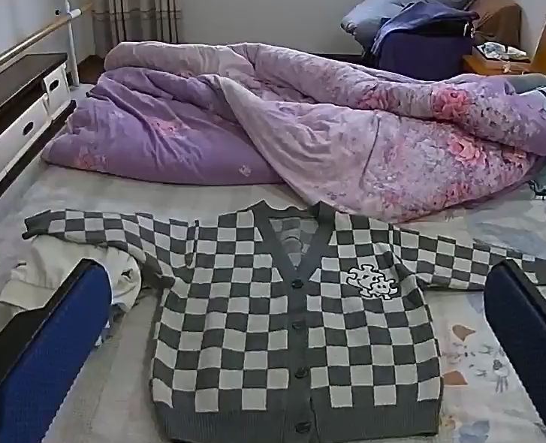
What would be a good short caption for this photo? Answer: Clothing laid out on a bed
Looking at this photo, is the purple quilt at (x=295, y=134) or pixel (x=500, y=42) farther from where the picture was taken? Reply in plain English. Answer: My answer is pixel (x=500, y=42).
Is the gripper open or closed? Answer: The gripper is open.
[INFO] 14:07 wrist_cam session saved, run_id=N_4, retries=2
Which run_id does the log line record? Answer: N_4
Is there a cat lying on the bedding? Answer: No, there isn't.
